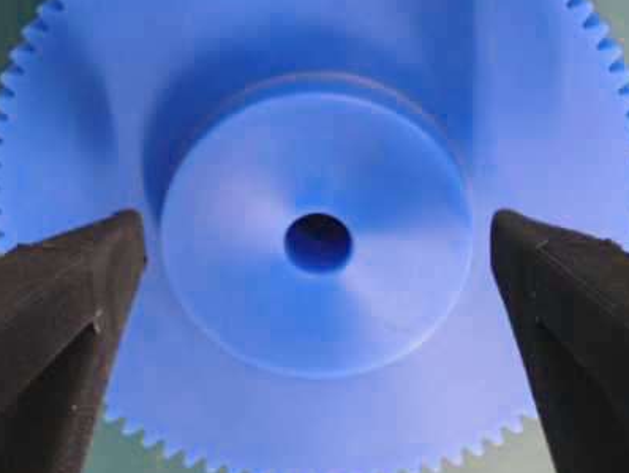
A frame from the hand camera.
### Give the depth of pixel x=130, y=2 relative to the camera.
18.5 cm

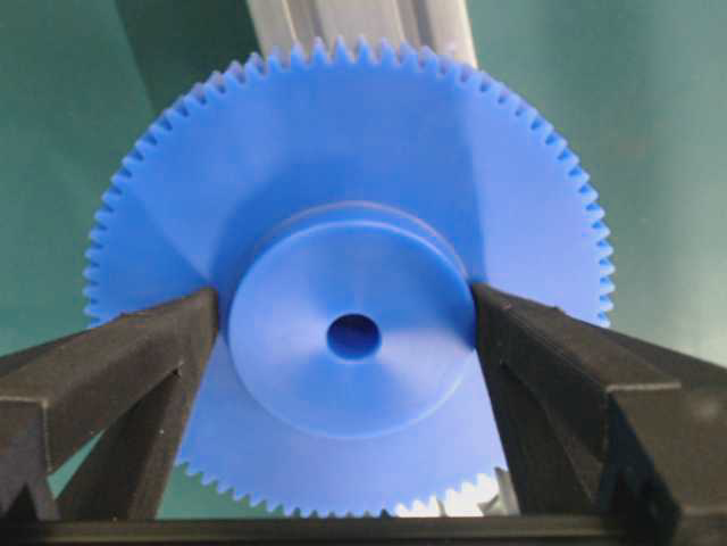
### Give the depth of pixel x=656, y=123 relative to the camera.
24.7 cm

